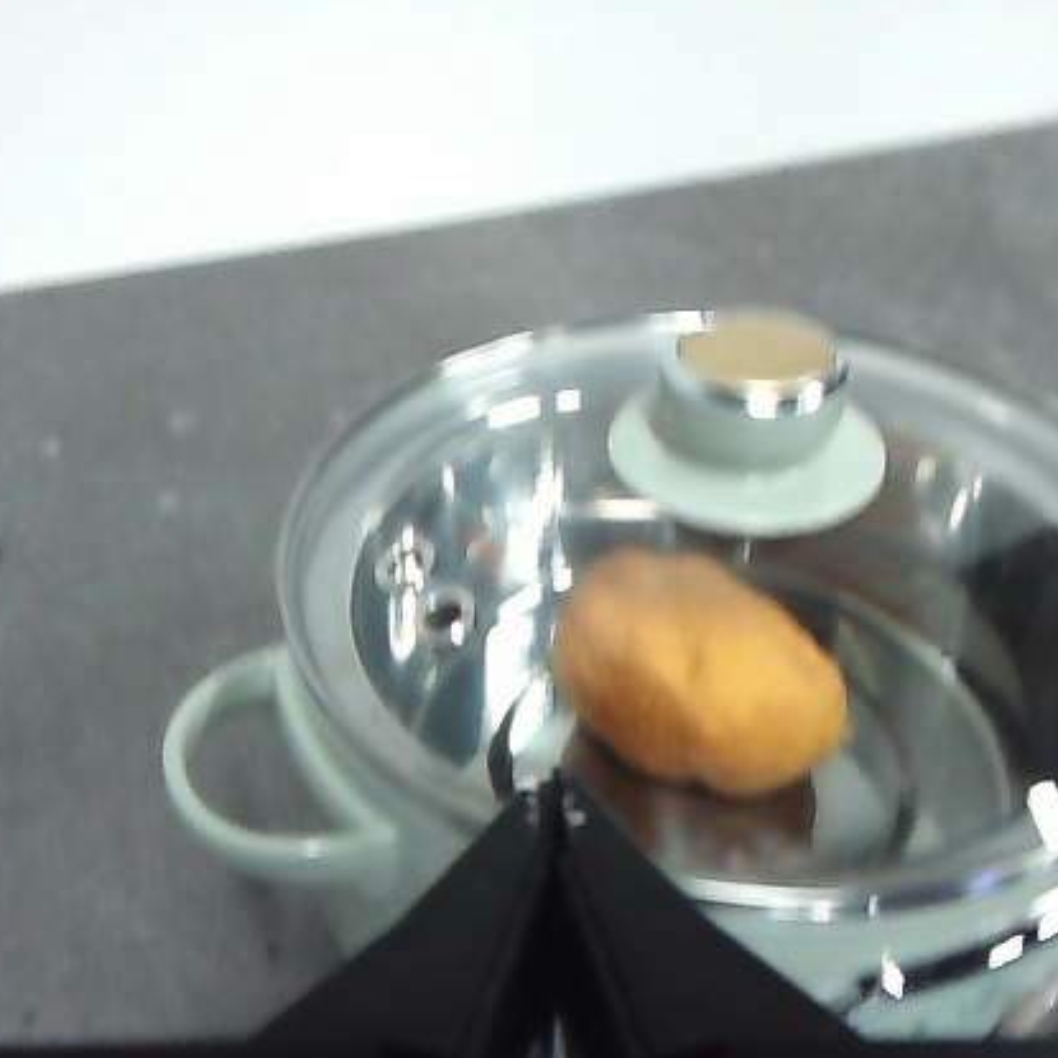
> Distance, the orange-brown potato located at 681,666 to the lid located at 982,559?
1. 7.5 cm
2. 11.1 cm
2.
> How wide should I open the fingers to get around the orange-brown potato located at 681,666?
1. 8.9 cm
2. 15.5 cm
1.
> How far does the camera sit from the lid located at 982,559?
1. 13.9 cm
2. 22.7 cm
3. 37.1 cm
3.
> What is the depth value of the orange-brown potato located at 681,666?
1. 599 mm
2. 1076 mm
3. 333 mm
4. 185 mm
3.
